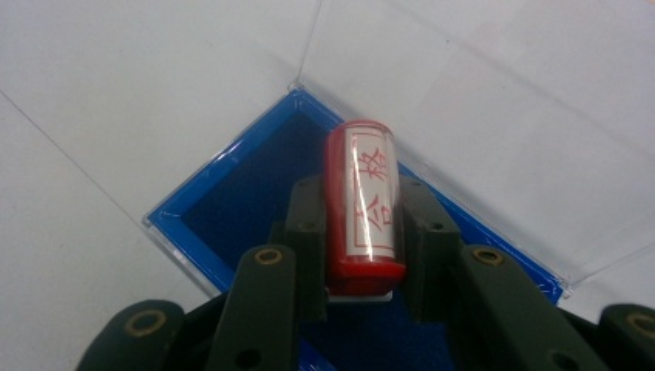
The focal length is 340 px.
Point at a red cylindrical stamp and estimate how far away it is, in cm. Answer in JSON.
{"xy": [362, 189], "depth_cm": 8.7}
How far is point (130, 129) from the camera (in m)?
0.156
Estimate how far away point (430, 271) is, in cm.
7.3
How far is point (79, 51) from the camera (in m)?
0.171
